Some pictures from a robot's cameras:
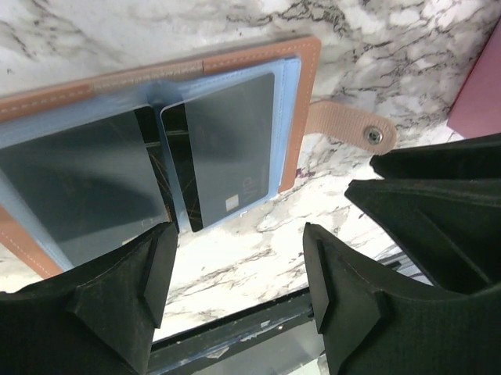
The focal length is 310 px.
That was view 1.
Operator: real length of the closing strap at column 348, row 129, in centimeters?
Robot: 5 centimeters
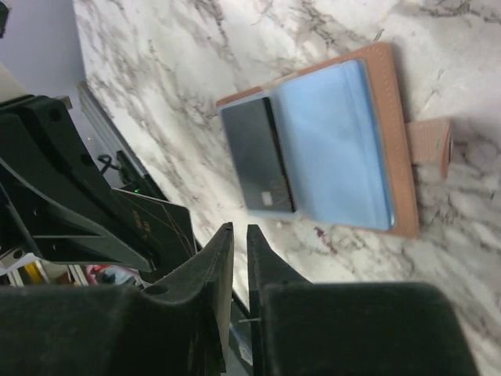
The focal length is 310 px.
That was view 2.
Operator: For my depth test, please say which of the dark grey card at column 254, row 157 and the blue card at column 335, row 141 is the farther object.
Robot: the dark grey card
